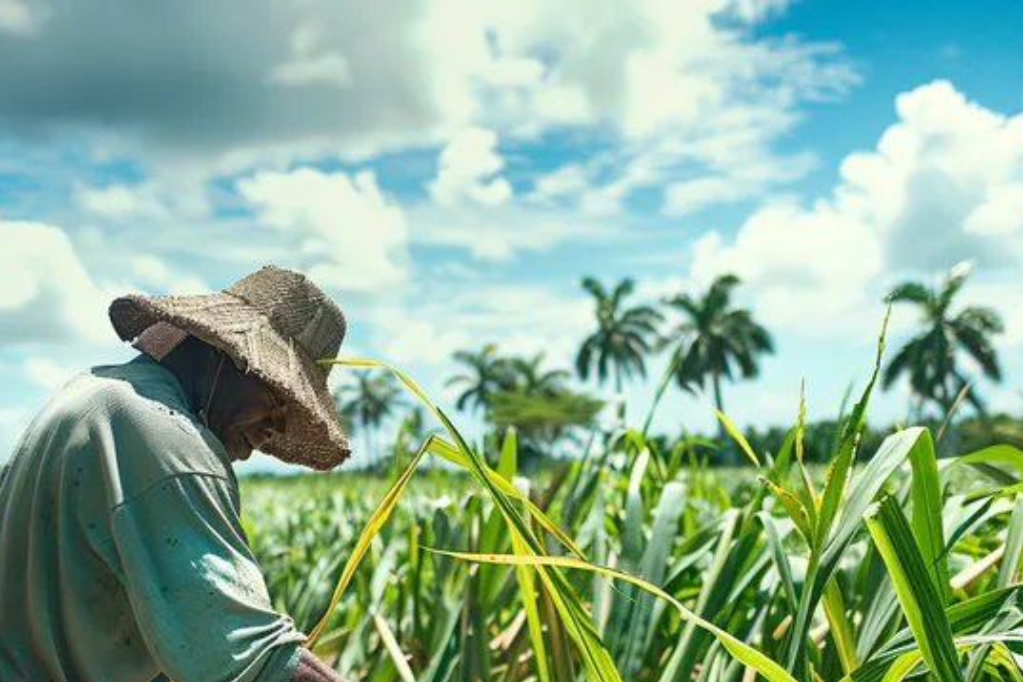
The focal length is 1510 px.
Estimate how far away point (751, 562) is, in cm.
295.5
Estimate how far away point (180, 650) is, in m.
2.037
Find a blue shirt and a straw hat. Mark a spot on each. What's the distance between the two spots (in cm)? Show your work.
Blue shirt: pixel (96, 589), depth ≈ 221.0 cm
Straw hat: pixel (261, 347), depth ≈ 230.3 cm
Offset in the image plane ≈ 42.8 cm
Depth offset = 230.3 - 221.0 = 9.3 cm
Total distance = sqrt(offset in the image plane^2 + depth offset^2) = sqrt(42.8^2 + 9.3^2) = 43.8 cm
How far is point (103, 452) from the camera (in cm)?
213.2
